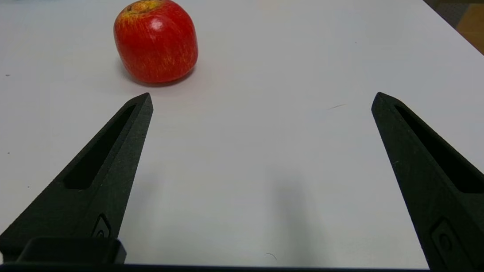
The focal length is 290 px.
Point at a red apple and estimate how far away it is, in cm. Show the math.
Location: (156, 41)
Endpoints: (117, 50), (195, 33)
Span in the image = sqrt((195 - 117)^2 + (50 - 33)^2) = 80 px
Physical span ≈ 7.3 cm
Depth = focal length * physical span / span in the image = 290 * 7.3 / 80 = 26.5 cm
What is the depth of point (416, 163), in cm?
8.6
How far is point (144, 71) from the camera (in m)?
0.266
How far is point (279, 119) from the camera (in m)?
0.257
